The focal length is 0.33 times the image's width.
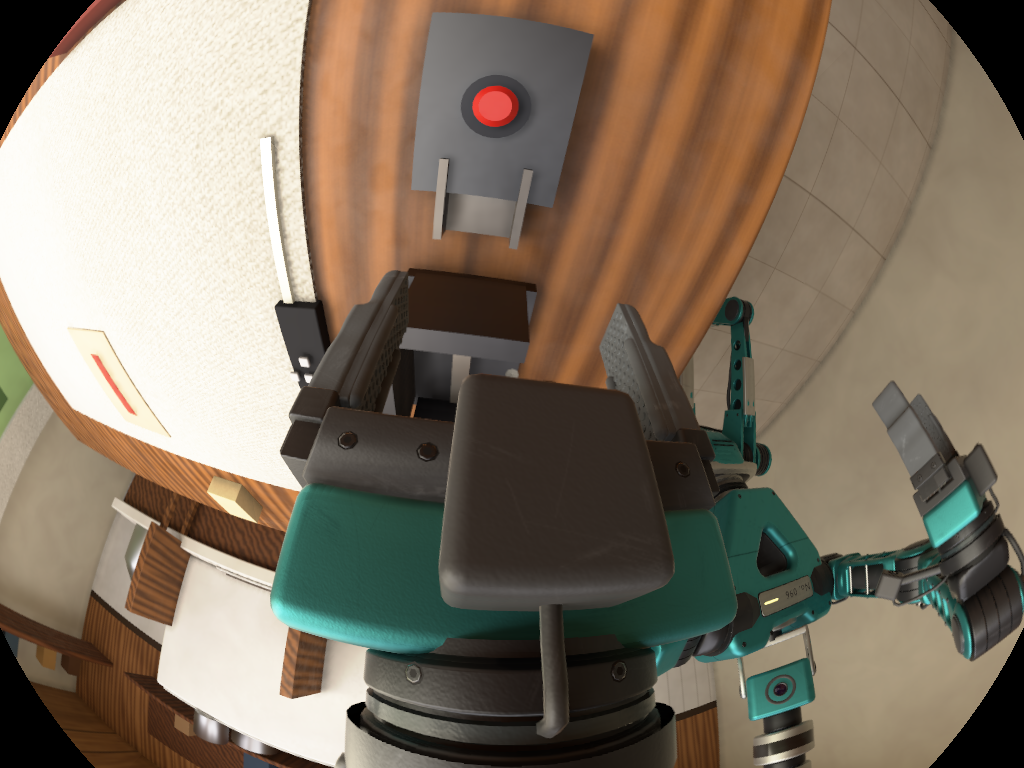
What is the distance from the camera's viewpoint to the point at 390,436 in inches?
2.74

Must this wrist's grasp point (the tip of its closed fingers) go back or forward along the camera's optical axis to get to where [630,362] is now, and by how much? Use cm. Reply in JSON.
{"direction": "back", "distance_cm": 2.9}

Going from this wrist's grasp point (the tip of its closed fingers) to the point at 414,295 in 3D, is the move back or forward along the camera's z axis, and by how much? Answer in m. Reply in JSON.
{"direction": "forward", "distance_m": 0.081}

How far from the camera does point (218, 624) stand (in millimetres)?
852

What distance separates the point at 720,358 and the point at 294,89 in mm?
1646

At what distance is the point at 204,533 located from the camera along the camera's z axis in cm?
109.0

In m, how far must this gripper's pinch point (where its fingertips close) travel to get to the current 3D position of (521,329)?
0.072

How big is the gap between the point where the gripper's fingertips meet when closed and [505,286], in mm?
119

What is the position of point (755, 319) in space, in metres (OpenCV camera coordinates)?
(1.048, -0.278, 1.195)

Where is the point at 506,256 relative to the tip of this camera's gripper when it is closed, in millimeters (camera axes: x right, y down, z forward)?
(-4, -70, 112)

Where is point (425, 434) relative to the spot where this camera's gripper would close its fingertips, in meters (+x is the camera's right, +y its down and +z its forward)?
(-0.018, 0.045, -0.083)

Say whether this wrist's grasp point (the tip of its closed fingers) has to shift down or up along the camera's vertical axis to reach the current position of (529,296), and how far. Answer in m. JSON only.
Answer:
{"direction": "up", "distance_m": 0.039}

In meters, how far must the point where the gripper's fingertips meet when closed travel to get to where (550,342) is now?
0.180

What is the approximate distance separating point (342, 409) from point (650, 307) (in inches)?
11.57

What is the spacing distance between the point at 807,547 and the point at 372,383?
75.5cm

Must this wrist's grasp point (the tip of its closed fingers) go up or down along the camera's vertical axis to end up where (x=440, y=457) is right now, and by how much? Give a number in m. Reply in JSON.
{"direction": "down", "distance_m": 0.049}

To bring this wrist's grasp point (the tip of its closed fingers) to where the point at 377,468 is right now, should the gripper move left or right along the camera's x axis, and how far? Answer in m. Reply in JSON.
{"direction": "left", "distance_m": 0.027}

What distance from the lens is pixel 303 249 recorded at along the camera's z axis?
24.5cm

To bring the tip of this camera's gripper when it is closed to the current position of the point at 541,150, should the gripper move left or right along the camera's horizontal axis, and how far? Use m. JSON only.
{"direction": "right", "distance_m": 0.020}

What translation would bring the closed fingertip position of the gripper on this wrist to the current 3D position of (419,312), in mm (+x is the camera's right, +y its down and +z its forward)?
(-62, -14, 67)
